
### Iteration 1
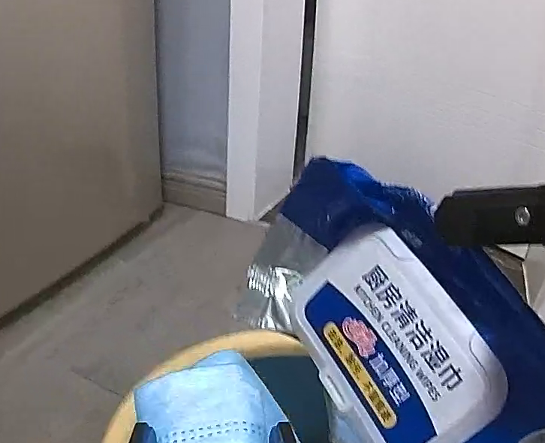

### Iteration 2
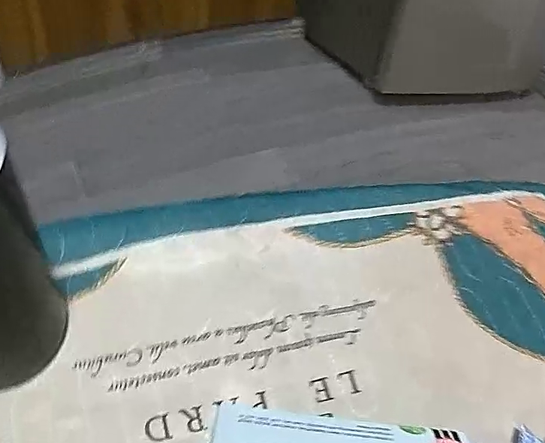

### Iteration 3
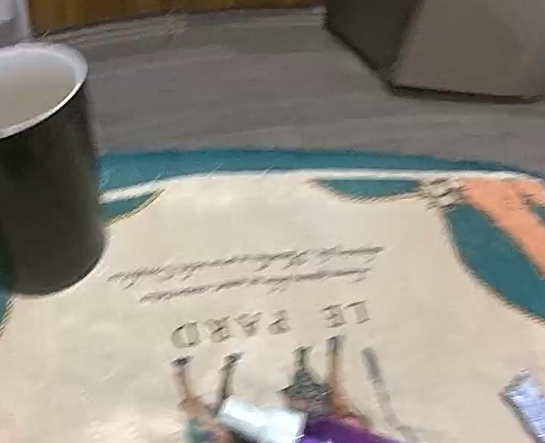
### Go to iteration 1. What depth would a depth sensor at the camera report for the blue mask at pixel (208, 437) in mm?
That's 116 mm.

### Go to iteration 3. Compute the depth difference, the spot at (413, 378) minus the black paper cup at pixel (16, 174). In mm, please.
by 71 mm

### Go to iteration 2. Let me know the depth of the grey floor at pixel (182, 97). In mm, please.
About 815 mm.

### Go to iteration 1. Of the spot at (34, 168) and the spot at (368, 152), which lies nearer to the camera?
The closer one is the spot at (34, 168).

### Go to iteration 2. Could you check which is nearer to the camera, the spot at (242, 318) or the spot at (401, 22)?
Closer: the spot at (242, 318)

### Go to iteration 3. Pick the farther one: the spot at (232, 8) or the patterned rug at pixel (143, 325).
That would be the spot at (232, 8).

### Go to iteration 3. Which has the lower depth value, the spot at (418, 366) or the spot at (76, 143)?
The spot at (76, 143), it seems.

